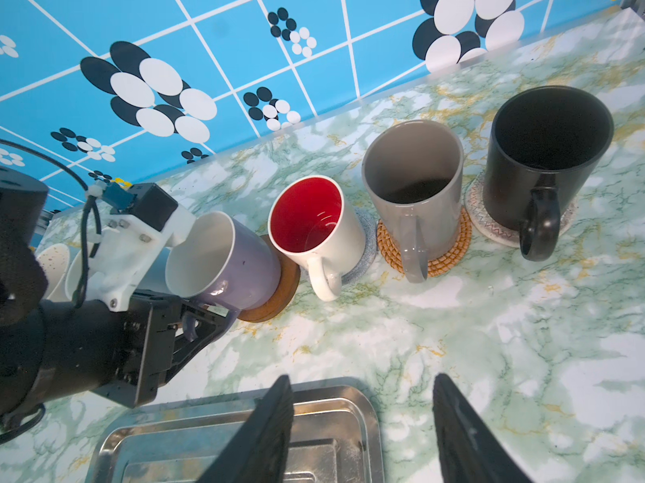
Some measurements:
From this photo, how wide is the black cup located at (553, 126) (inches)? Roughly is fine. Something like 3 inches.
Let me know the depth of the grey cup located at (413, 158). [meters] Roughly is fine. The grey cup located at (413, 158) sits about 0.26 meters away.
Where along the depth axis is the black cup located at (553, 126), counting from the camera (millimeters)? 241 millimeters, roughly.
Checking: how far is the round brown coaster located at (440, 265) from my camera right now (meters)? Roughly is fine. It's 0.29 meters away.
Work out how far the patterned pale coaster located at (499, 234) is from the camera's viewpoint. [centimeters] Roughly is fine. 28 centimeters from the camera.
